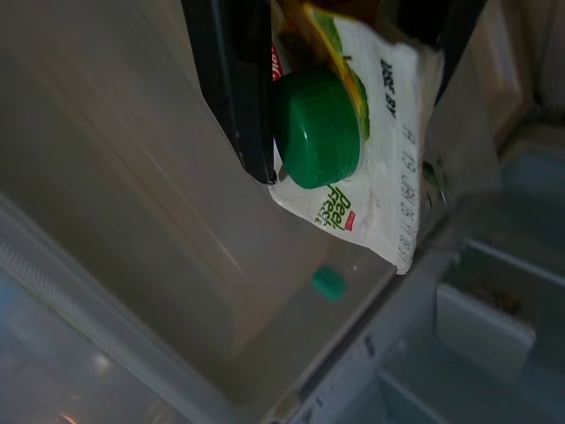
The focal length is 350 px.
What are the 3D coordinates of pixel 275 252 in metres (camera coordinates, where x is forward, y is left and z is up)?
(0.360, 0.006, -0.030)

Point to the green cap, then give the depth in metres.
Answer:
[316,129], 0.075 metres

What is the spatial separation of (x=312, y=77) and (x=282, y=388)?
1.050 ft

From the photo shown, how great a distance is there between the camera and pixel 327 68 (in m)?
0.077

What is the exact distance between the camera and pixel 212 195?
318 mm

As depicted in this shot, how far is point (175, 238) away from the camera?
0.304 meters

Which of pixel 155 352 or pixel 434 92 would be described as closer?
pixel 434 92

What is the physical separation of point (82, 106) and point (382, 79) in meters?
0.257

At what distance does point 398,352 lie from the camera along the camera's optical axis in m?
0.547

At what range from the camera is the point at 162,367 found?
293mm

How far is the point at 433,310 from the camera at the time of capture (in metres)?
0.606

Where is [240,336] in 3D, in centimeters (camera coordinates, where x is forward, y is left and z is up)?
(35.4, 4.1, -11.5)

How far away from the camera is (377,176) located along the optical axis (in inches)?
3.20

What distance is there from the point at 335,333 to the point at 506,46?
0.483 meters

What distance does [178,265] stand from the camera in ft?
1.011

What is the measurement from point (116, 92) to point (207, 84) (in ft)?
0.756

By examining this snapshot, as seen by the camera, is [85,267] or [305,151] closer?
[305,151]

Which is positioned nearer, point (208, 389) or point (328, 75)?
point (328, 75)
